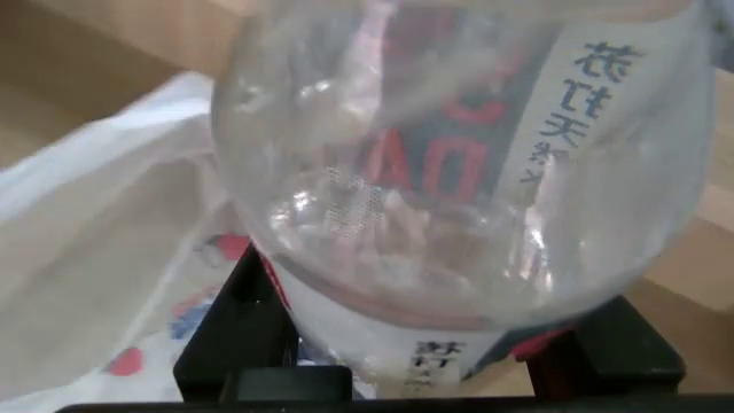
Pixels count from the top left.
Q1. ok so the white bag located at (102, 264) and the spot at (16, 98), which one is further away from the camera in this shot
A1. The farther one is the spot at (16, 98).

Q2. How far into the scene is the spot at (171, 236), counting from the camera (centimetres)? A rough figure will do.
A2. 42 cm.

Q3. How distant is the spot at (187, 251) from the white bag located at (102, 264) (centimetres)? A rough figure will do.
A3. Roughly 8 cm.

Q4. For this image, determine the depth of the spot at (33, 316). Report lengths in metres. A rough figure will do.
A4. Looks like 0.34 m.

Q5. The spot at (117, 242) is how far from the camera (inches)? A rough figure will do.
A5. 15 in or so.

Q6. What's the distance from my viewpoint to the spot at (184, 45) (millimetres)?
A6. It's roughly 489 mm from the lens.

